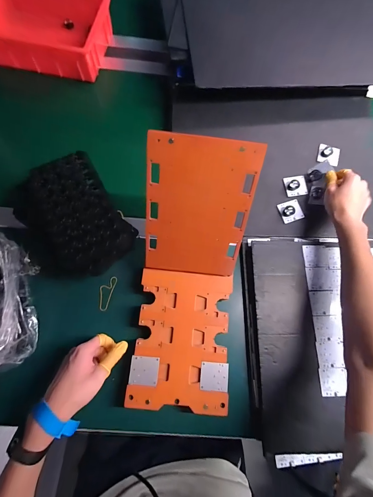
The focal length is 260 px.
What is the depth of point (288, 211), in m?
0.56
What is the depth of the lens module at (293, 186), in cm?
57.5
